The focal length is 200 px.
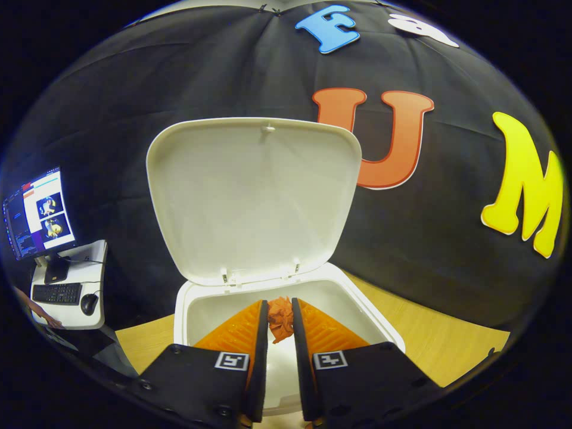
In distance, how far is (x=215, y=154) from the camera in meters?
0.144

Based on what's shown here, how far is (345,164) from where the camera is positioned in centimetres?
18.8

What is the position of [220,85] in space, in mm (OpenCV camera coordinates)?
(-216, -501, 476)

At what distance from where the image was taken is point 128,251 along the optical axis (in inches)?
24.11

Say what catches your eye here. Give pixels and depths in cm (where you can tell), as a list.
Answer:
- small white desk (86, 273)
- monitor (38, 211)
- orange crumpled paper (280, 319): 11.9 cm
- lid (256, 196): 17.6 cm

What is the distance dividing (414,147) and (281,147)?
0.339 metres

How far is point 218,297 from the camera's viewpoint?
19.9 centimetres

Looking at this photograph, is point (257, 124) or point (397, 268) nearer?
point (257, 124)

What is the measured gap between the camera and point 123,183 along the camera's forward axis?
529 millimetres

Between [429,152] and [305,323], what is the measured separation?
1.387 feet

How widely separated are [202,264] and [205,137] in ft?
0.486

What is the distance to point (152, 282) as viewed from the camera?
69.9cm

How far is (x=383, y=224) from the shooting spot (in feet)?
1.358

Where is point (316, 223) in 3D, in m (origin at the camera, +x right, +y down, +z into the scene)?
(0.035, 0.011, 0.213)

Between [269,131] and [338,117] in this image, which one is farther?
[338,117]

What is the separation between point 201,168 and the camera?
0.146 meters

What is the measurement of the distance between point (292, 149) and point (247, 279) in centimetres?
17.4

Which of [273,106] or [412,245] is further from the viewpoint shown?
[273,106]
